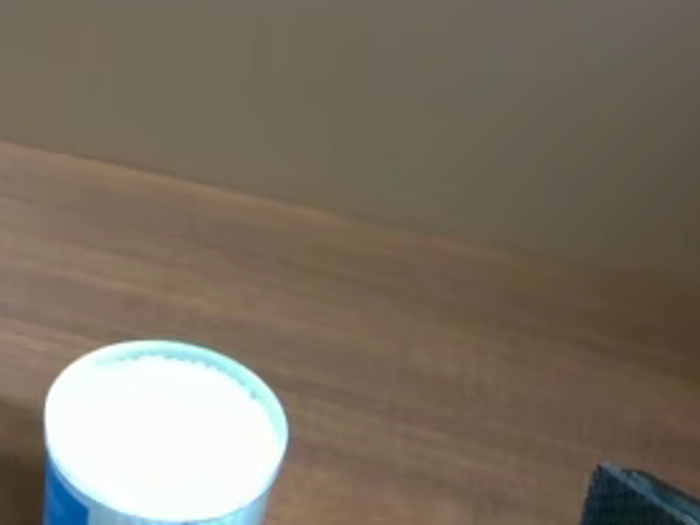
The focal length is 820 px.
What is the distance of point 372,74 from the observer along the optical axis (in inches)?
23.02

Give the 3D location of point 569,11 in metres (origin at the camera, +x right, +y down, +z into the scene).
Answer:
(0.142, -0.167, 0.561)

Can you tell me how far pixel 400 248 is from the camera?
23.61 inches

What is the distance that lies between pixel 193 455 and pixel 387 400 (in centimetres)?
19.4

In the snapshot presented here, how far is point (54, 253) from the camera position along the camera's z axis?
49.0 cm

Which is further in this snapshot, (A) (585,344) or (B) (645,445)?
(A) (585,344)

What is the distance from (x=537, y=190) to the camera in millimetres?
623

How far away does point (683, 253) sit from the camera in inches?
25.26

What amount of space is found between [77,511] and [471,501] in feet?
0.659

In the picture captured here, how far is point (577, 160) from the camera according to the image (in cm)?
61.1

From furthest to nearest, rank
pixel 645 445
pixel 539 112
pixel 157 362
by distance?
pixel 539 112
pixel 645 445
pixel 157 362

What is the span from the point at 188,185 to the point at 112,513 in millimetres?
406

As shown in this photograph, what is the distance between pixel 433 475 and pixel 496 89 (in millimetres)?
296

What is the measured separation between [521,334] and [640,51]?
208mm

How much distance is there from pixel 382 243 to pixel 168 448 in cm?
35.9

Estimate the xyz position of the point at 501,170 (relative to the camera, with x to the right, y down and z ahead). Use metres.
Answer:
(0.106, -0.068, 0.616)

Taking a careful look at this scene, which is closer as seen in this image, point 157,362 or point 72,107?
point 157,362

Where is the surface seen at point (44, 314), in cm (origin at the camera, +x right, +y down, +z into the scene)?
(-16.8, 2.9, 43.3)

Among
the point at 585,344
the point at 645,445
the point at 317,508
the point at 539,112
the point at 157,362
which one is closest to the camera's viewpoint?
the point at 157,362

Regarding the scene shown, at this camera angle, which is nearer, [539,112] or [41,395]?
[41,395]

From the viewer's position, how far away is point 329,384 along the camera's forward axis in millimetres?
441

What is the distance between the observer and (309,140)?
0.610m

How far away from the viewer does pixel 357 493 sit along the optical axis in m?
0.376
